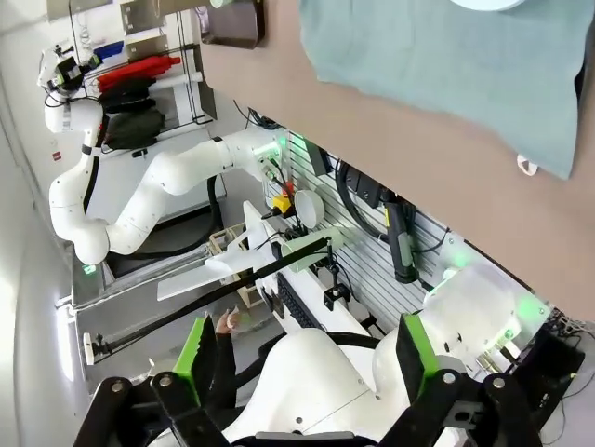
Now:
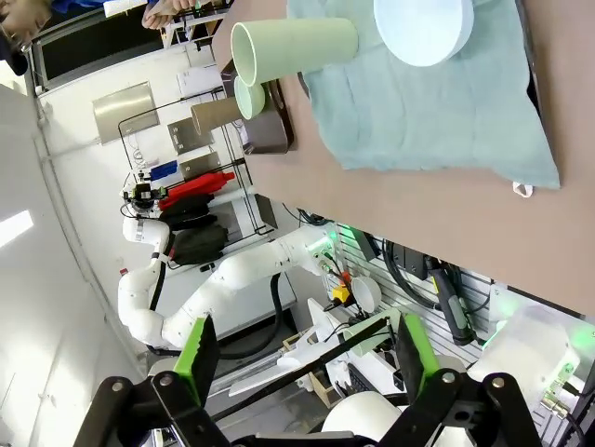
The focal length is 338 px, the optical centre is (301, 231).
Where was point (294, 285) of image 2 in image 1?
[226, 179]
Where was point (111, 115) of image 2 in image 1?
out of view
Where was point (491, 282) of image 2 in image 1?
[446, 230]
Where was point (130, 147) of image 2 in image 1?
[78, 25]
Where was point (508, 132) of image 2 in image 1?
[534, 107]
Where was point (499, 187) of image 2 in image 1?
[500, 155]
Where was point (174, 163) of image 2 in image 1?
[120, 43]
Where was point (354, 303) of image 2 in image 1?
[294, 215]
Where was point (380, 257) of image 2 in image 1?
[331, 175]
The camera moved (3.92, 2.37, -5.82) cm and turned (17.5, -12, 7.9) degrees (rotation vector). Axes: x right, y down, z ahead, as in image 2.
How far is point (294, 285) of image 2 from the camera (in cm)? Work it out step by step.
Same point in image 1: (226, 179)
Lens distortion: small
Without the rotation = (226, 179) rotated by (-17.5, 12, -7.9) degrees = (299, 289)
Disparity in x = 299 - 294 = 5 px, too small to triangulate
Depth by eye ≈ 470.8 cm
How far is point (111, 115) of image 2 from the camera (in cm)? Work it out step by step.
Same point in image 1: out of view, so can't triangulate
Depth by eye ≈ 337.5 cm
